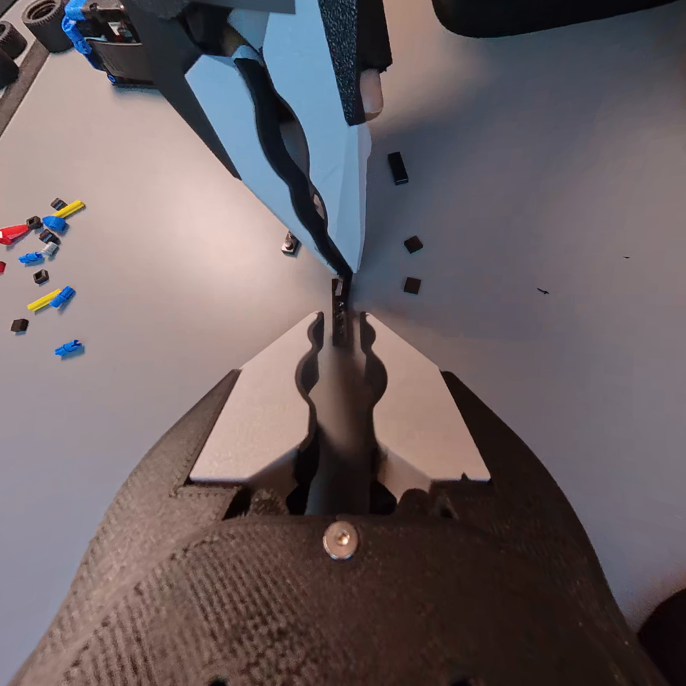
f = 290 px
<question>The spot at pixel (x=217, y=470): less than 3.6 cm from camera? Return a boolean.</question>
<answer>false</answer>
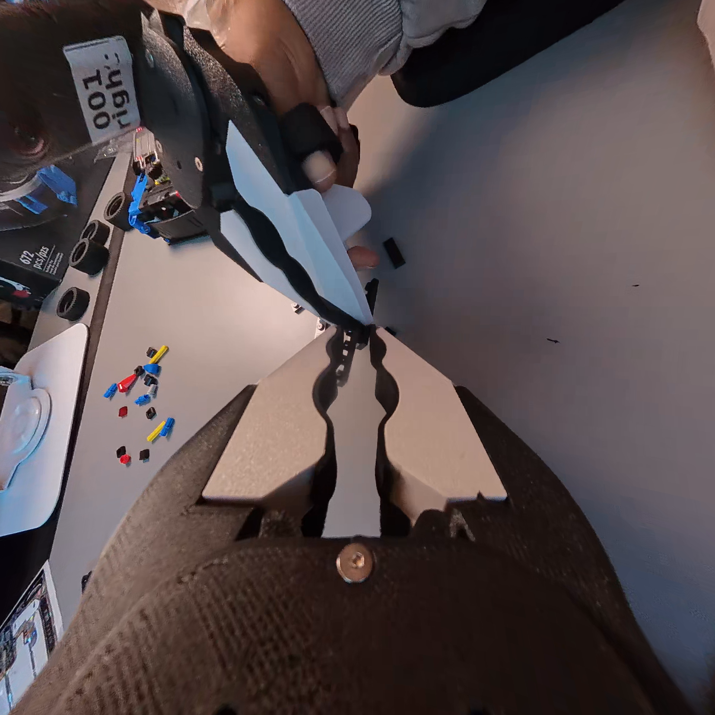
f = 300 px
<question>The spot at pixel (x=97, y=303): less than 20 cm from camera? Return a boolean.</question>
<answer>false</answer>
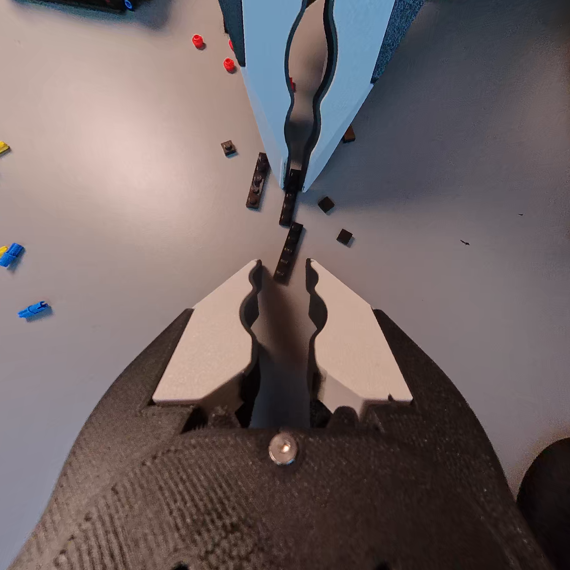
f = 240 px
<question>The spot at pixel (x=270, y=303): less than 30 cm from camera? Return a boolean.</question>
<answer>true</answer>
